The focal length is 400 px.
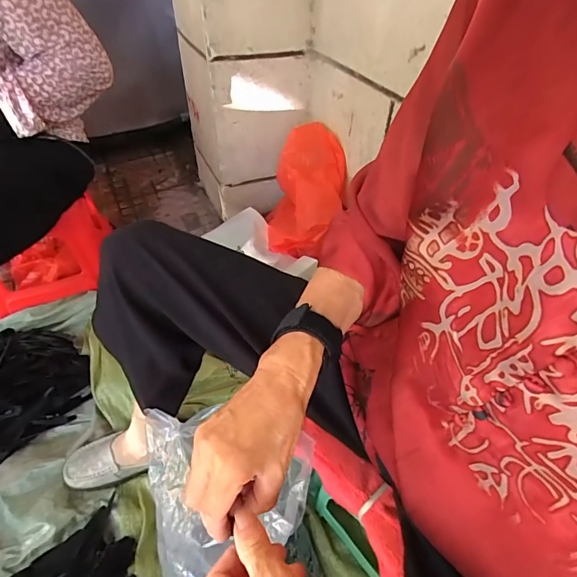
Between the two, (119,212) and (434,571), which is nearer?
(434,571)

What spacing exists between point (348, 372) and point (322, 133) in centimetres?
67.3

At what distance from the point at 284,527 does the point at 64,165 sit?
658 mm

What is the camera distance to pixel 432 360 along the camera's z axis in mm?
285

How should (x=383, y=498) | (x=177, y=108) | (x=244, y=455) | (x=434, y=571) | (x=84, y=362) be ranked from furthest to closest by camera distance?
(x=177, y=108)
(x=84, y=362)
(x=383, y=498)
(x=434, y=571)
(x=244, y=455)

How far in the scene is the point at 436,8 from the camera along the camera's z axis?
0.575m

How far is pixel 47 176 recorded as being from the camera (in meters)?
0.671

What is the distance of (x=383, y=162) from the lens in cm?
33.5

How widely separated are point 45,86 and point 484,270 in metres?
0.676

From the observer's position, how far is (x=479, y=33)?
20.1 cm

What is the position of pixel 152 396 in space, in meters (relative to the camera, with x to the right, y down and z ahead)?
(-0.194, 0.154, 0.575)

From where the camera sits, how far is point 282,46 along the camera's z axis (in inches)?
40.46

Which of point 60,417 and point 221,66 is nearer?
point 60,417

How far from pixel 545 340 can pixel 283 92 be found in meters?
0.869

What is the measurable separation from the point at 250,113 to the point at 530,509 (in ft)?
2.939

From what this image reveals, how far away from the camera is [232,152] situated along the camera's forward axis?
97.5 cm

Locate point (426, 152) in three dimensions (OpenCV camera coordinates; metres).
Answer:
(0.083, -0.081, 0.242)

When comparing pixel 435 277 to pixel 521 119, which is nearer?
pixel 521 119

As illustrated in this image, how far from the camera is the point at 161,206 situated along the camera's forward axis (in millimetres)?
1201

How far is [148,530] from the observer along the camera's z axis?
0.601m

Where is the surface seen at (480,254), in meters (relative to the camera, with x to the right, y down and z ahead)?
(0.114, -0.020, 0.240)

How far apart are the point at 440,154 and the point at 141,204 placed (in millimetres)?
1133

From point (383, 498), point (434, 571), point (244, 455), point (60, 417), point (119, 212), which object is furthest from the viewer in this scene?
point (119, 212)
